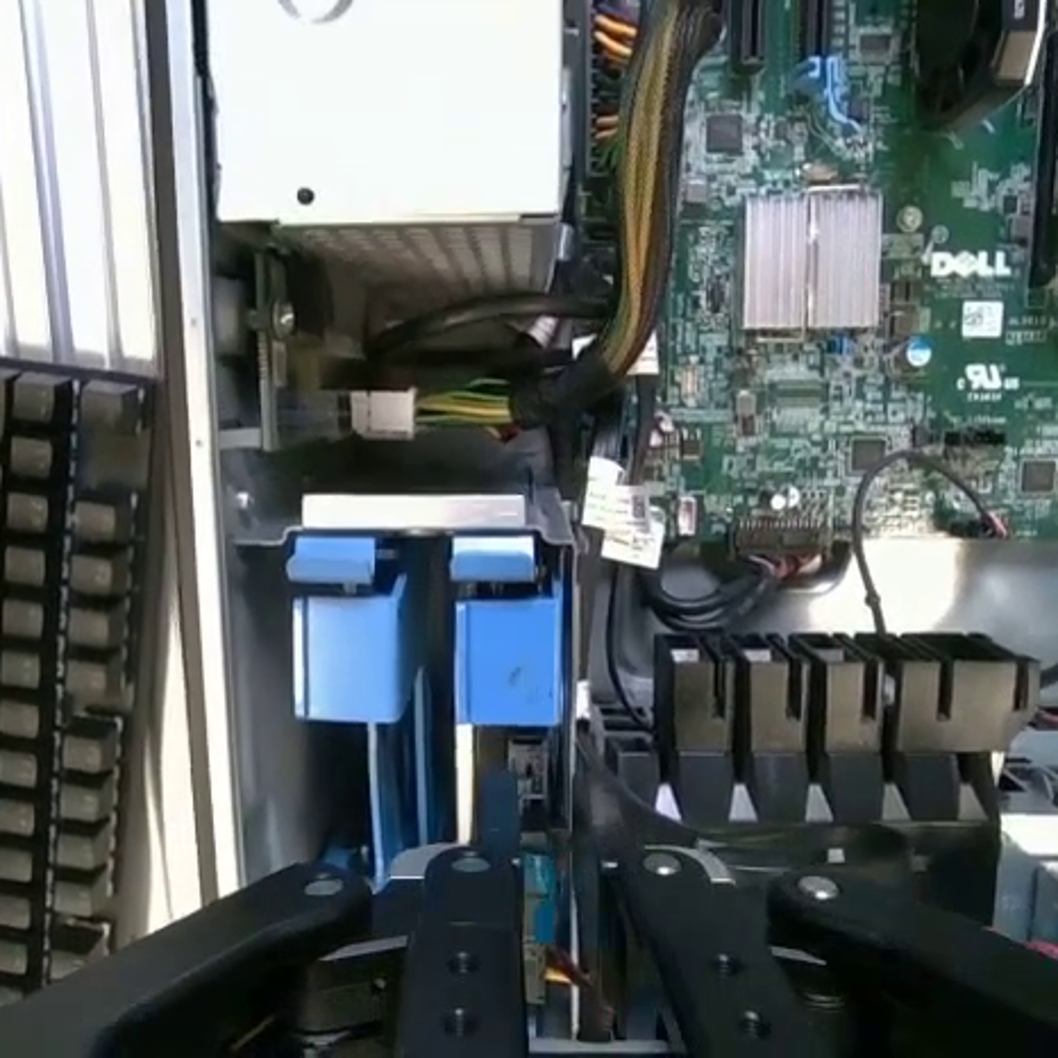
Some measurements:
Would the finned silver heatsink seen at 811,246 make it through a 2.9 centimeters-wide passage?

no

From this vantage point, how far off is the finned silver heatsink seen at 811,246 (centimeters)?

Around 29.2 centimeters.

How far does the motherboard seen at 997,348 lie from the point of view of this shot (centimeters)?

Roughly 30.0 centimeters.

